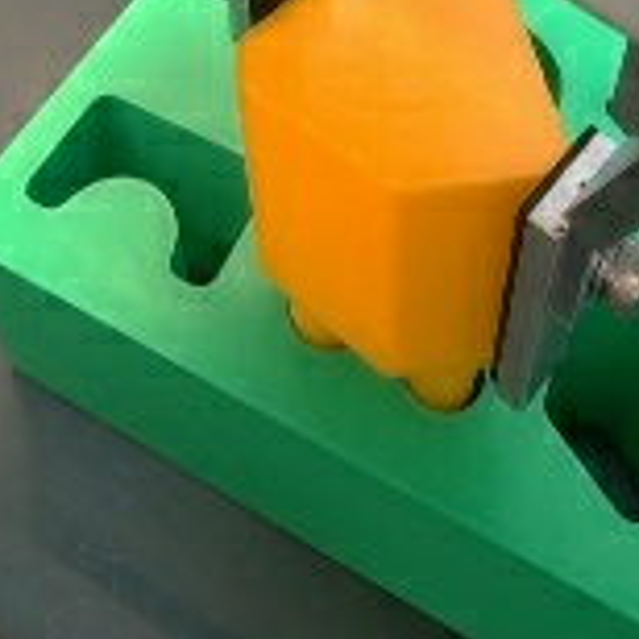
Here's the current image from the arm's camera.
Pixel (x=105, y=462) — depth?
(1) 20.7 cm
(2) 10.7 cm
(3) 77.1 cm
(4) 40.0 cm

(1) 20.7 cm

depth from camera for pixel (x=499, y=221)
(1) 1.6 cm
(2) 3.1 cm
(3) 6.0 cm
(4) 11.7 cm

(4) 11.7 cm

From where the camera is, is pixel (x=383, y=292) the more distant one compared to pixel (x=280, y=512)?
(1) Yes
(2) No

(2) No

Depth reading at pixel (x=43, y=205)?
(1) 6.3 cm
(2) 11.2 cm
(3) 35.4 cm
(4) 19.9 cm

(4) 19.9 cm

How far back from the lens is pixel (x=31, y=238)?
(1) 18.2 cm
(2) 38.6 cm
(3) 81.6 cm
(4) 8.6 cm

(1) 18.2 cm

